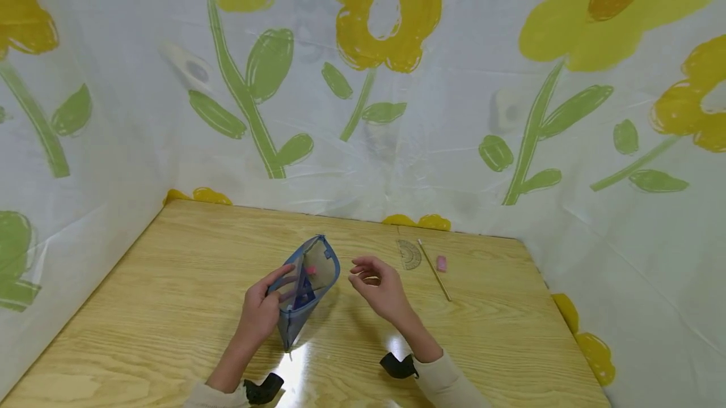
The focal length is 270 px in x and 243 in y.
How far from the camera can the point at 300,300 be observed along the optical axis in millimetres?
530

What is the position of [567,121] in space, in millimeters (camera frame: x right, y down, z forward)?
(427, -193, 562)

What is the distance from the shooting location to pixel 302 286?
0.54m

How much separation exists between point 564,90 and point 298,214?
673mm

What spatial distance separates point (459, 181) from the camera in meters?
0.66

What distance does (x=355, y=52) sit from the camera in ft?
1.48

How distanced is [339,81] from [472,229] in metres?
0.57

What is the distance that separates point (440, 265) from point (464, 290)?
8.2cm

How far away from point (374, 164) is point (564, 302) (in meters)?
0.57

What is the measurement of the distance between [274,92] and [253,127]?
0.317ft

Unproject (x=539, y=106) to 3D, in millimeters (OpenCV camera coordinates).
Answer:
(355, -219, 541)

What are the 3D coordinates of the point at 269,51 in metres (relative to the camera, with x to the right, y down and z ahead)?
(-0.160, -0.285, 0.449)

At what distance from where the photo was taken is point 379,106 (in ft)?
1.68

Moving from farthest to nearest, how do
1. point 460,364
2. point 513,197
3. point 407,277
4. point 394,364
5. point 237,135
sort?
point 513,197, point 407,277, point 237,135, point 460,364, point 394,364

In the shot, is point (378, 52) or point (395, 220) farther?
point (395, 220)

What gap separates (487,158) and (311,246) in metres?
0.46

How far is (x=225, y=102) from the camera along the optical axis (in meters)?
0.51

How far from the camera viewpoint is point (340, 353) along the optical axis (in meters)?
0.49

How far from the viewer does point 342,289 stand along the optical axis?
0.57 m

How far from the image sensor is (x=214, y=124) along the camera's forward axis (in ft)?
1.80

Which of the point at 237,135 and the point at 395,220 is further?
the point at 395,220

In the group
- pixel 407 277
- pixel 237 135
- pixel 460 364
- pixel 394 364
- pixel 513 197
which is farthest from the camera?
pixel 513 197

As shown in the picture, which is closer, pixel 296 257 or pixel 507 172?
pixel 296 257
